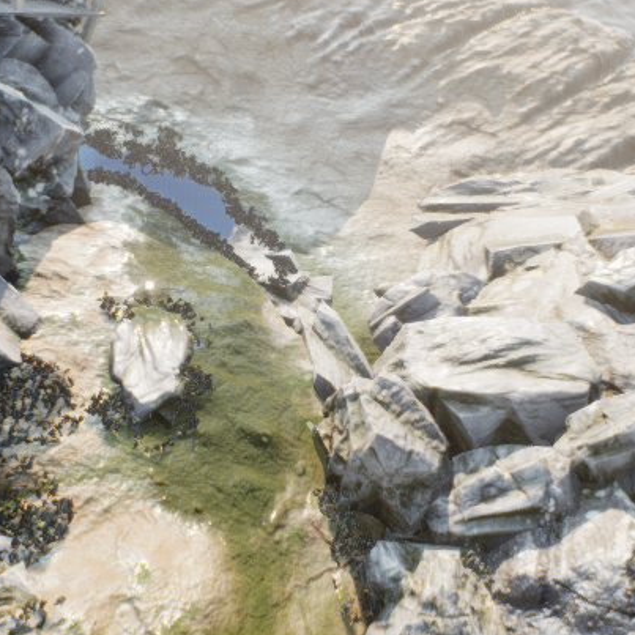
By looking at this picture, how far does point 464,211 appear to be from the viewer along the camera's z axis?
2743cm

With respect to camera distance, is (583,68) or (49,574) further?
(583,68)

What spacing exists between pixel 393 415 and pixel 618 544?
5.71 metres

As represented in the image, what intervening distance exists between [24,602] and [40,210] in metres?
11.1

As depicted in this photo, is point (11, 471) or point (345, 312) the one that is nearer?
point (11, 471)

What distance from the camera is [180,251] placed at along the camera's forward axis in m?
19.4

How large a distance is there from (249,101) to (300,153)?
5583mm

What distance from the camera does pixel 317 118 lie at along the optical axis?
31.4 meters

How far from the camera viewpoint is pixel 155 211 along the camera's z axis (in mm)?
20528

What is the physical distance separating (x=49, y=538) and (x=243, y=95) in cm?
2814

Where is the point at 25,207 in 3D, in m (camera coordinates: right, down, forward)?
(-8.88, -3.41, 14.90)

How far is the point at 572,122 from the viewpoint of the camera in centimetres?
3362

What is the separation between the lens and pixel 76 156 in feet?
57.1

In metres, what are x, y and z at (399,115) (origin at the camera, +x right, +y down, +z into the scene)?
(5.56, -13.86, 33.08)

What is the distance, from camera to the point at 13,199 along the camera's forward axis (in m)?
12.1

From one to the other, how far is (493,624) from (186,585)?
6.58 meters

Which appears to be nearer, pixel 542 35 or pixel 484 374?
pixel 484 374

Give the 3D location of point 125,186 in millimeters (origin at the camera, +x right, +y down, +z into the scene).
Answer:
(-8392, -5767, 21294)

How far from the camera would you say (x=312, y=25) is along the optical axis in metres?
34.6

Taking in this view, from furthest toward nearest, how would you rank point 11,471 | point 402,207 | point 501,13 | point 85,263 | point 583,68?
point 501,13
point 583,68
point 402,207
point 85,263
point 11,471

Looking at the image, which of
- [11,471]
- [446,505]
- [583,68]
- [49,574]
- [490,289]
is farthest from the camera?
[583,68]

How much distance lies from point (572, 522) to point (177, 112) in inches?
1038

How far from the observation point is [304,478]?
14.2 m
